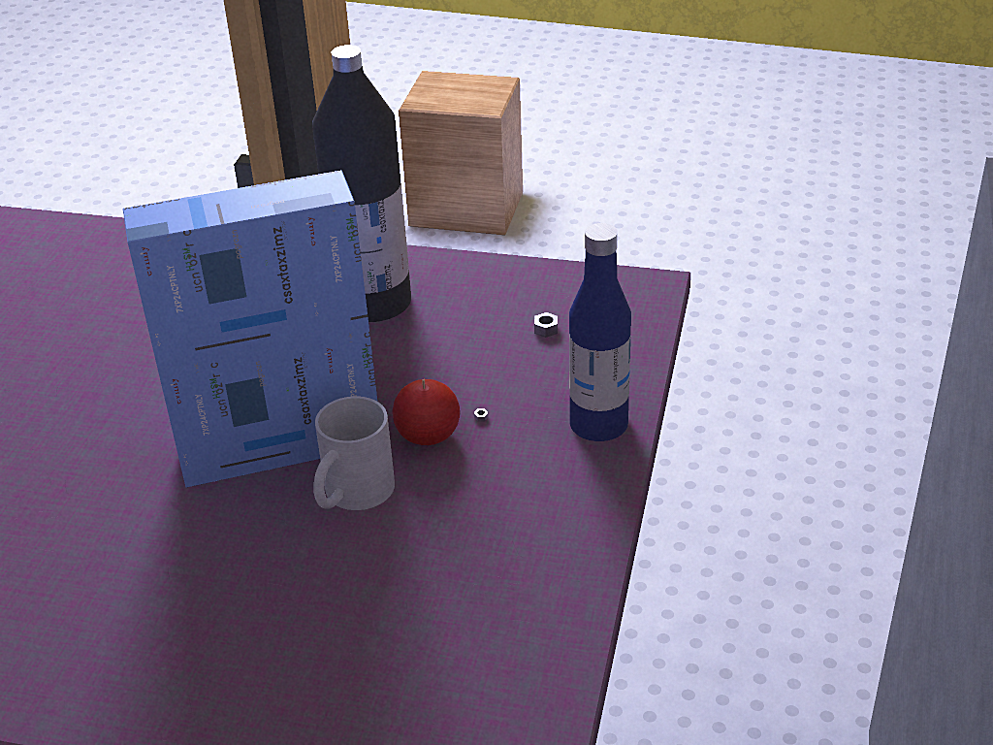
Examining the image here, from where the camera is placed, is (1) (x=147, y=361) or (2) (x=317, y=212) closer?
(2) (x=317, y=212)

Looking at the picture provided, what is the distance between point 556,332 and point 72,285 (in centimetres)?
58.7

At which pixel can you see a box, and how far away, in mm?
[253,318], 1284 mm

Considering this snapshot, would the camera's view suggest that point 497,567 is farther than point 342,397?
No

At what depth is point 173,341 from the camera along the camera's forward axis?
1.275 meters

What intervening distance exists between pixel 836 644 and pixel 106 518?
1.293m

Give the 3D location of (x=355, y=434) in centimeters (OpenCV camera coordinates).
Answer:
(-13.9, 6.0, 137.3)

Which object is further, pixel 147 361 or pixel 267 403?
pixel 147 361

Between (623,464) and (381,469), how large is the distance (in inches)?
9.49

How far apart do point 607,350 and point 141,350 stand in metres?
0.550

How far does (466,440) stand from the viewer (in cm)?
142.1

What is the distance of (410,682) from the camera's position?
3.871ft

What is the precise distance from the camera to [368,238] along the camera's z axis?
1519mm

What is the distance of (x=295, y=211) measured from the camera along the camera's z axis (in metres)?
1.231

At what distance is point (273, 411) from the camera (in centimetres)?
135.5

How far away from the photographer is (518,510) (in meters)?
1.338

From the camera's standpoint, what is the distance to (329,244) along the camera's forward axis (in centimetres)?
126.0

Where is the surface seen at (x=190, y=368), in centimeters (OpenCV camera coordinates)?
(-28.4, -0.4, 129.7)
